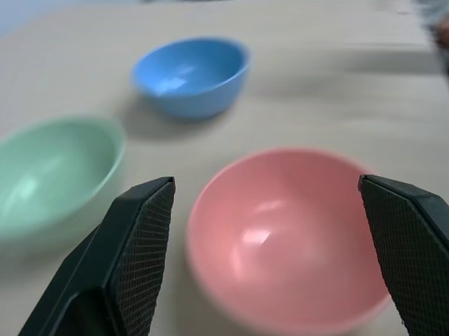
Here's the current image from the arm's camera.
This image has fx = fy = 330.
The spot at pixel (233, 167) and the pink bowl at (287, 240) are 6.7 centimetres apart.
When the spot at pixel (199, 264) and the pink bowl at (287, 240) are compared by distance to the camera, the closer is the spot at pixel (199, 264).
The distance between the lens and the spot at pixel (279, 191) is 26.5 centimetres.
